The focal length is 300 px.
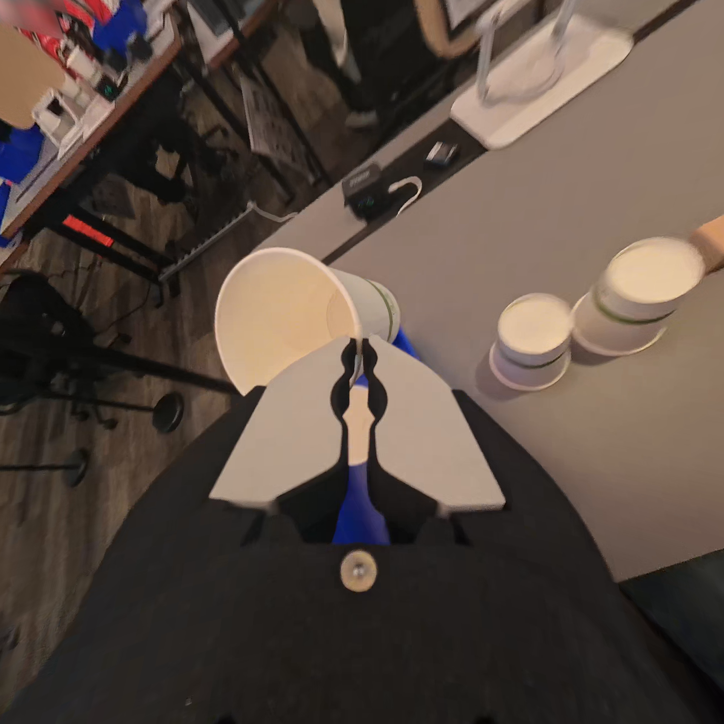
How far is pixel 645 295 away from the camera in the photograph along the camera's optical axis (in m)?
0.268

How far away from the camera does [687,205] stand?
0.368 metres

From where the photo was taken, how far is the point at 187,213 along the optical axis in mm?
2424

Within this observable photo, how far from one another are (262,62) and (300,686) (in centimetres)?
373.8

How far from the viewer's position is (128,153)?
138.4cm

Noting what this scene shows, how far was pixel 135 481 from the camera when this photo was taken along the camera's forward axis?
69.81 inches

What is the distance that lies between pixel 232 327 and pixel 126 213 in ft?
9.287

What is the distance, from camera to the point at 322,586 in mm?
47

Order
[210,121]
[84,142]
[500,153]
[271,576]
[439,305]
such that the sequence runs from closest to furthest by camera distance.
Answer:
1. [271,576]
2. [439,305]
3. [500,153]
4. [84,142]
5. [210,121]

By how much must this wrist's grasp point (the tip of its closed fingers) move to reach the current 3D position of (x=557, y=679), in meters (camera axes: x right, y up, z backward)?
(0.026, -0.051, 0.104)

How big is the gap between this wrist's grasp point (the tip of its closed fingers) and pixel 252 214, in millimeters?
2276

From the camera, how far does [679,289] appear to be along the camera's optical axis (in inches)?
10.21

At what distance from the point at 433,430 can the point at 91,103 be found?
211.9 cm

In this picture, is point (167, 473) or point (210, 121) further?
point (210, 121)

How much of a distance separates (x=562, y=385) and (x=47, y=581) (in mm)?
2915

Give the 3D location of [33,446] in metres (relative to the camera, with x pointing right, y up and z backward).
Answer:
(-2.597, -0.670, -2.403)

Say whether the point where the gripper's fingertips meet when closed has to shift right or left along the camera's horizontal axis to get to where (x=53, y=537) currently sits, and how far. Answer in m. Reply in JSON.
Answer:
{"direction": "left", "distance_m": 1.976}

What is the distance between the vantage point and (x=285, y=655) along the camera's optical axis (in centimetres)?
4.1

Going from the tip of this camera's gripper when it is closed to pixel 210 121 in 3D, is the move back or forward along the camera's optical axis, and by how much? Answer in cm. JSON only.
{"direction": "forward", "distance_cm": 250.2}

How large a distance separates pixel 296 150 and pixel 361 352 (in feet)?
6.192

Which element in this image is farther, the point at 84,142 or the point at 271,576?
the point at 84,142

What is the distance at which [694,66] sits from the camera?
40.8cm

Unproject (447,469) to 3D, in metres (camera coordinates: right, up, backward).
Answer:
(0.020, -0.025, -0.070)

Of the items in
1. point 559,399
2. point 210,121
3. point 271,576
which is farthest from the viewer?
point 210,121

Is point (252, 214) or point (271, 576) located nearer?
point (271, 576)

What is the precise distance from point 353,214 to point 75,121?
1.661 metres

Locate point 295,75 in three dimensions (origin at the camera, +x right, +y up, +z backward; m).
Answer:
(-0.503, 2.160, -2.294)
